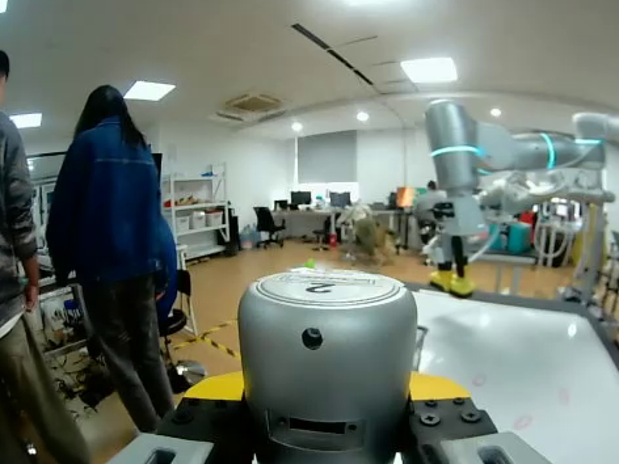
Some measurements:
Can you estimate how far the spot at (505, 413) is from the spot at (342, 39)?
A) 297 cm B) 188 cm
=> A)
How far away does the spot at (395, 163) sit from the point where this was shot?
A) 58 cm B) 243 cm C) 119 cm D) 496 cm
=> D)
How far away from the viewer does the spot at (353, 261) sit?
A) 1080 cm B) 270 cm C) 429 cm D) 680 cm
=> C)
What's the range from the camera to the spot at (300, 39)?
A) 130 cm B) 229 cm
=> B)
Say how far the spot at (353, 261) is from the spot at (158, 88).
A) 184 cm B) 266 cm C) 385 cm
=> C)
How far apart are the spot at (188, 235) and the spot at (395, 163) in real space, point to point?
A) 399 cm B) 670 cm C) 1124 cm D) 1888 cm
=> A)
